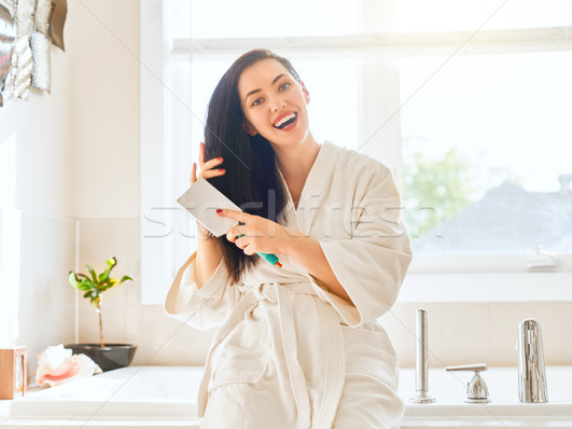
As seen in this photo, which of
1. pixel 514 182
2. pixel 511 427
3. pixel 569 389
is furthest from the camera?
pixel 514 182

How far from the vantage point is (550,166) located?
89.0 inches

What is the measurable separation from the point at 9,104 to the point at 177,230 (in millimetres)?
661

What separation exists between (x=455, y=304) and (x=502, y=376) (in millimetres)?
268

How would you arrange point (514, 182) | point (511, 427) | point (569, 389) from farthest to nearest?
point (514, 182), point (569, 389), point (511, 427)

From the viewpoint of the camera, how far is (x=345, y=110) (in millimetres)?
2293

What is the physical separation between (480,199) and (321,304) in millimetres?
1076

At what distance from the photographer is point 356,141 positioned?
2.27 m

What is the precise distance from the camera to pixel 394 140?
2258 millimetres

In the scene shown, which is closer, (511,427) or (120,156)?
(511,427)

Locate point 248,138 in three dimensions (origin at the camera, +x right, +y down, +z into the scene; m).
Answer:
(-0.09, -0.18, 1.59)

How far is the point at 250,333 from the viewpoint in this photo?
1420mm

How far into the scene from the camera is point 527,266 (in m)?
2.23

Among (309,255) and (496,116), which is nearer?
(309,255)

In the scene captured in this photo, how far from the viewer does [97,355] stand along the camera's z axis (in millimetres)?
2039

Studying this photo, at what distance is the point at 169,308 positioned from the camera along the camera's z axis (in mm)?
1556

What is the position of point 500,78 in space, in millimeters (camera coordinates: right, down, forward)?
(715, -454, 2278)

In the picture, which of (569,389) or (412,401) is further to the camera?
(569,389)

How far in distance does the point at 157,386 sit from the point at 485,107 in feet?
4.54

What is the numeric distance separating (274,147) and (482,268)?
3.23 ft

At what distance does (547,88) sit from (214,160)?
1.34m

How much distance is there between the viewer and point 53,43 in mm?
2117

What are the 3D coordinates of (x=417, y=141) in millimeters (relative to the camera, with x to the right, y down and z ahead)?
(442, -244, 2298)
